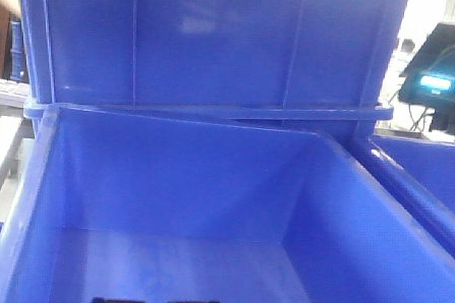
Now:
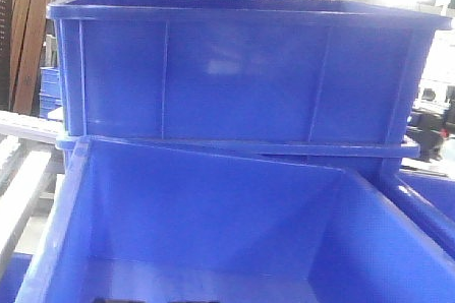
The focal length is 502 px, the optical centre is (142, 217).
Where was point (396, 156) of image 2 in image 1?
[370, 118]
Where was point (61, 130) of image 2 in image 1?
[30, 96]
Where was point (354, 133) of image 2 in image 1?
[329, 96]
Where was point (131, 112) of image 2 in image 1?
[102, 77]
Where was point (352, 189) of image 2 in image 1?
[326, 154]
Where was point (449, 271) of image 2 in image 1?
[418, 239]
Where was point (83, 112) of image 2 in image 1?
[51, 78]
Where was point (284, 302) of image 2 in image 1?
[259, 267]
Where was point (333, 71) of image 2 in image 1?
[308, 32]
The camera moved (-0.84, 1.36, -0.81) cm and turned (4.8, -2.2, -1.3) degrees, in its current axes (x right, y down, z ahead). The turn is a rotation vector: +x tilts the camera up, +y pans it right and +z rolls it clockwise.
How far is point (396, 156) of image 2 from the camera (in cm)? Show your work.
Same point in image 1: (370, 118)
Lens distortion: small
With the camera's turn undone = (370, 118) rotated by (-4.8, 2.2, 1.3) degrees = (392, 165)
Disparity in y = 165 - 156 = 9 px, too small to triangulate
Depth by eye ~ 64.9 cm
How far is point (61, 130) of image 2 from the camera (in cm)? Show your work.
Same point in image 1: (30, 96)
Lens distortion: small
With the camera's turn undone = (30, 96) rotated by (-4.8, 2.2, 1.3) degrees = (54, 138)
Disparity in y = 138 - 130 = 8 px, too small to triangulate
Depth by eye ~ 66.0 cm
